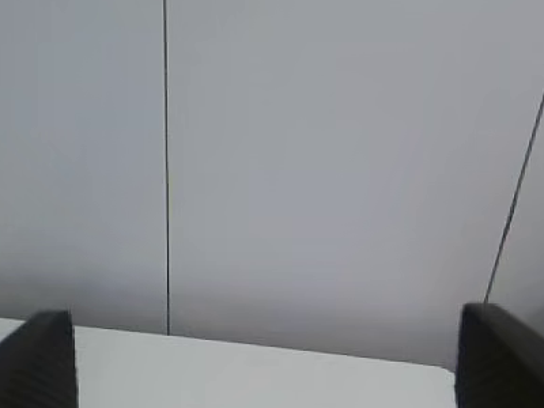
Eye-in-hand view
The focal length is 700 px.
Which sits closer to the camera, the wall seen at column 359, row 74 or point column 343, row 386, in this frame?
The wall seen at column 359, row 74 is closer.

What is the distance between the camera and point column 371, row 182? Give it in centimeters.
Roughly 77.8 cm from the viewpoint.

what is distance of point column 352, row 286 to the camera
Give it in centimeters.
85.0 cm from the camera.

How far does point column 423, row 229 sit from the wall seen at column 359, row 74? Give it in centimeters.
Roughly 20.3 cm in a straight line.

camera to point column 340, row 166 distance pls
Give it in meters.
Depth: 0.770 m.

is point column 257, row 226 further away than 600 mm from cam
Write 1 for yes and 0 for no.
1

